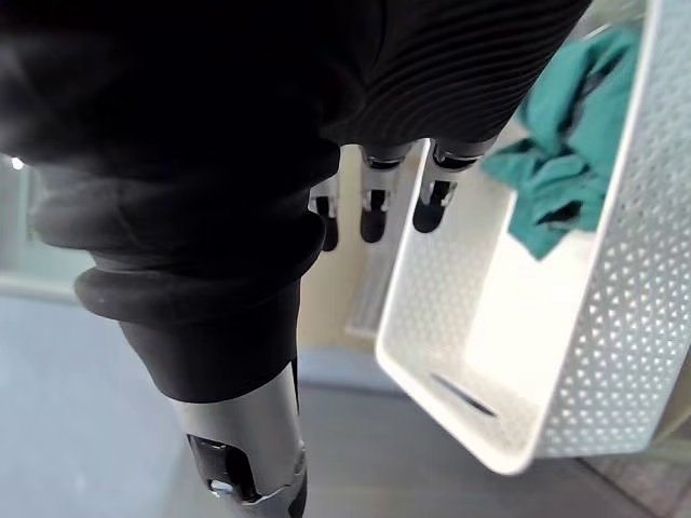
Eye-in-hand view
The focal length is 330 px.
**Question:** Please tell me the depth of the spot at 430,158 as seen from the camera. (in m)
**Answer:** Roughly 0.140 meters from the viewpoint.

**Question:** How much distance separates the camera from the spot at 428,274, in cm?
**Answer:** Roughly 44.8 centimeters from the viewpoint.

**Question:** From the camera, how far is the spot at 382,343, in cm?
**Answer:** The depth is 44.8 centimeters.

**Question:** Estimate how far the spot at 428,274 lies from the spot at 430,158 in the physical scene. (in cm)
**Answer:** Roughly 32.3 centimeters.

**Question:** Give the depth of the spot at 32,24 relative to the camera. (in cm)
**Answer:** I'd say 3.6 centimeters.

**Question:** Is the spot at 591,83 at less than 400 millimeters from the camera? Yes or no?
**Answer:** Yes

